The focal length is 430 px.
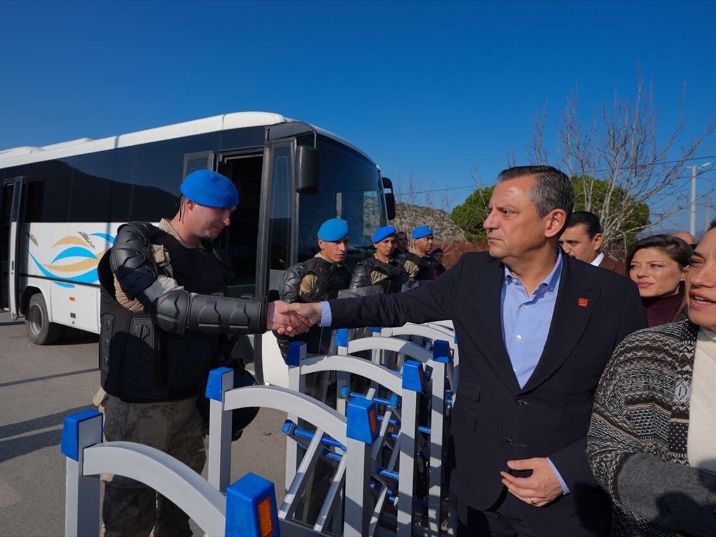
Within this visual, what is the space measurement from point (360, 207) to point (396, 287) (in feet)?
4.65

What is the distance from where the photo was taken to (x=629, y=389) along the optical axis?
1202mm

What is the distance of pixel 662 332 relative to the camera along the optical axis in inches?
48.9

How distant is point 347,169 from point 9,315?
10843 millimetres

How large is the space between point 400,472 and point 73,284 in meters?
6.88

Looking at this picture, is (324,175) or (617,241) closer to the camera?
(324,175)

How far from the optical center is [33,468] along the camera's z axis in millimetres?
3754

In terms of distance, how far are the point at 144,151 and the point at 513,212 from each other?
5987 mm

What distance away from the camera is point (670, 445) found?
1.11 metres

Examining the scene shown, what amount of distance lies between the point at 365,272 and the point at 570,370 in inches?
121

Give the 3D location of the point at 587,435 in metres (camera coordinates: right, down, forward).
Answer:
(0.72, 0.52, 1.31)

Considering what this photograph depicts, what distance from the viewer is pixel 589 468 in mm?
1421

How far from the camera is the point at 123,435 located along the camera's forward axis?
212 centimetres

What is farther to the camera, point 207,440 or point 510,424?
point 207,440

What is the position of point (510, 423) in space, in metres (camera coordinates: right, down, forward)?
(0.57, 0.58, 1.57)

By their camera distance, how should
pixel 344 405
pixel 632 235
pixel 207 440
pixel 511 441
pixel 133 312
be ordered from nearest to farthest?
1. pixel 511 441
2. pixel 133 312
3. pixel 344 405
4. pixel 207 440
5. pixel 632 235

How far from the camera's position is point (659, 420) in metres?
1.14

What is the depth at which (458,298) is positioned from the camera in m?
1.85

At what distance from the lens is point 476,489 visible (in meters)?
1.63

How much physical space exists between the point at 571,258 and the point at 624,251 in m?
9.69

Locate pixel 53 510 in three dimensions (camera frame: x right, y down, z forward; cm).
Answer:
(-219, 174, 317)

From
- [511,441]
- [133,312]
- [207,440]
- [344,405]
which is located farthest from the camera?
[207,440]

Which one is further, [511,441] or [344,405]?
[344,405]
